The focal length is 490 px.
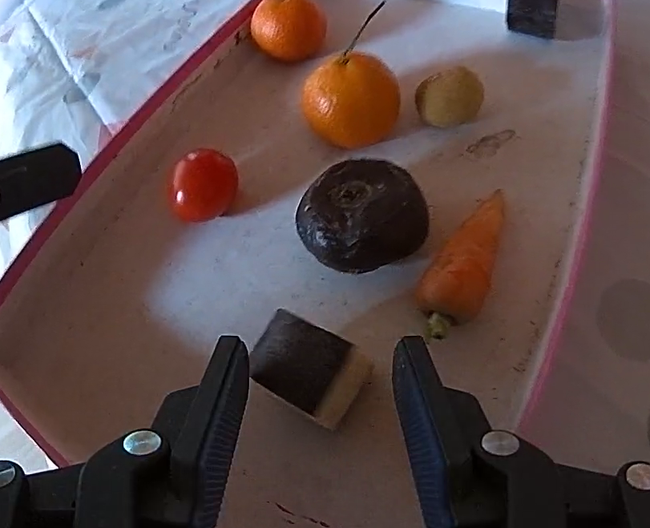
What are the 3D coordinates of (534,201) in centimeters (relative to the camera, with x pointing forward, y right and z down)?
(17.4, 8.0, -2.2)

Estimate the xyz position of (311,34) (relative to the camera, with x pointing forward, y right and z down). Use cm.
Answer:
(22.7, -0.7, -11.4)

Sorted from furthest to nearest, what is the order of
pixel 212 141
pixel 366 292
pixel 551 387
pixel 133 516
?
pixel 212 141
pixel 366 292
pixel 551 387
pixel 133 516

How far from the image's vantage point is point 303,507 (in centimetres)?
13.6

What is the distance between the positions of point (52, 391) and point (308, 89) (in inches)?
6.32

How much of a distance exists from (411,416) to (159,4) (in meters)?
0.359

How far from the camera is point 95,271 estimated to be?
0.198 meters

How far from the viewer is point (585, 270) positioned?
0.518 feet

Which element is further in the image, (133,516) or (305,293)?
(305,293)

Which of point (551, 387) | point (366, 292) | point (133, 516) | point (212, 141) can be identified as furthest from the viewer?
point (212, 141)

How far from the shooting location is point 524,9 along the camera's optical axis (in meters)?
0.201

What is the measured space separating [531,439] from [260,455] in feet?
0.275

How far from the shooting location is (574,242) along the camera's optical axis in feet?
0.461

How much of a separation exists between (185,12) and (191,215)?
20.9 cm

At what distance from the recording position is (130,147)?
20.7 centimetres

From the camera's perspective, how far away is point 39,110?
0.283 metres

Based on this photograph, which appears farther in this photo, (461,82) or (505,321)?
(461,82)

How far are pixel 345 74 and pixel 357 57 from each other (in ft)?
0.033

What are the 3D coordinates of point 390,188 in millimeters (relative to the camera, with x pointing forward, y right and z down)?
(161, 22, -25)

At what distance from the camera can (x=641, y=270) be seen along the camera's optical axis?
15.3 centimetres

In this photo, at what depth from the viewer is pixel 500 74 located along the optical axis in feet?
0.696

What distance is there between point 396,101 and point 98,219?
13.8 centimetres
